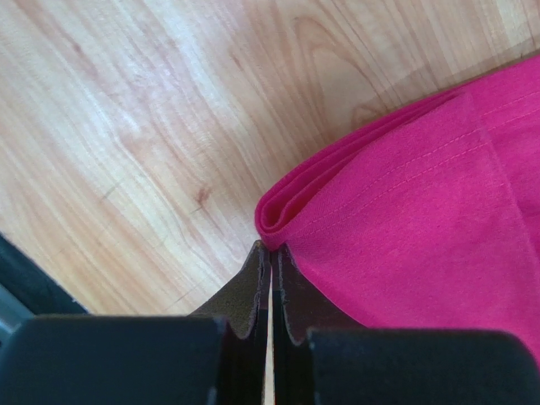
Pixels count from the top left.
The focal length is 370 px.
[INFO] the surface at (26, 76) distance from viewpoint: 0.146 m
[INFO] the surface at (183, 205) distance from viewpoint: 0.170 m
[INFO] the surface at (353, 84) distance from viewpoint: 0.154 m
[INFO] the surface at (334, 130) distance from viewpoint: 0.161 m
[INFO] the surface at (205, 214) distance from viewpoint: 0.172 m
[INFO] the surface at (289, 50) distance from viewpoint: 0.148 m
